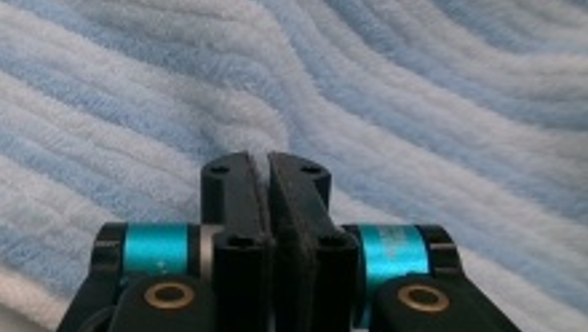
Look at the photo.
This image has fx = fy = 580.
Of pixel column 399, row 33 and pixel column 28, row 317, the more distant from the viewpoint is pixel column 399, row 33.
Between pixel column 60, row 52 and pixel column 89, row 218, the greater distance from the camera belongs to pixel column 60, row 52.
From the viewpoint of this photo, pixel column 383, row 36 is 16.2cm away.
The z-distance from the camera to pixel column 156, row 25 is 13.6cm.
